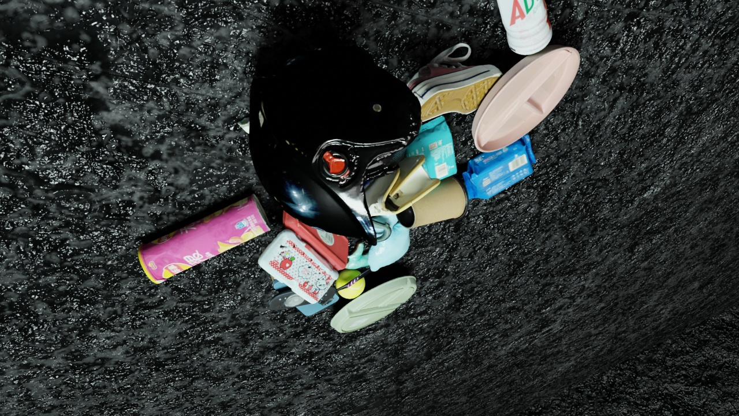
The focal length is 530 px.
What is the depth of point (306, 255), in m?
0.942
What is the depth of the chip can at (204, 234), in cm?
89.7
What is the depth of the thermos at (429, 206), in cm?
102.3
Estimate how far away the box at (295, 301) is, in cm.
110.5
